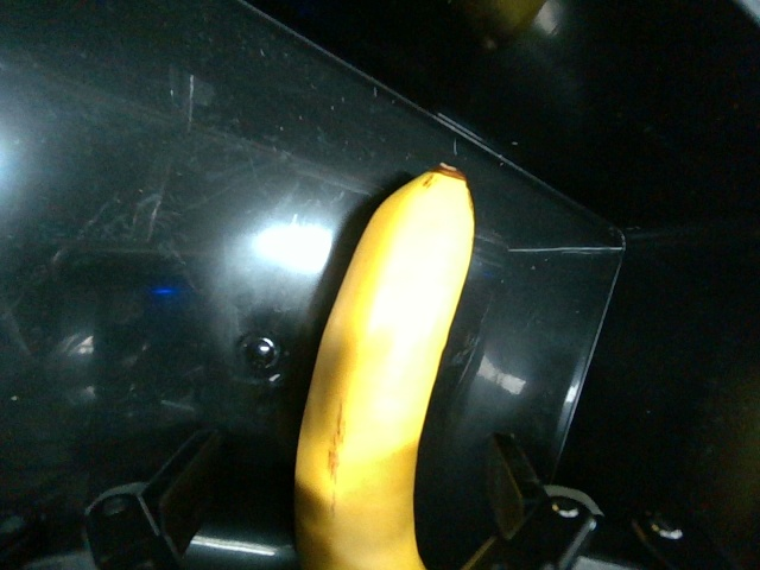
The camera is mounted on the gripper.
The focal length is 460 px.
> Which way, up or down in its own camera frame, should the end effector shift to point directly at the curved yellow banana located at (380, 392)?
A. down
B. up
B
> how far is the curved yellow banana located at (380, 392) off the gripper centerline, left or right?
Right by 0.4 in
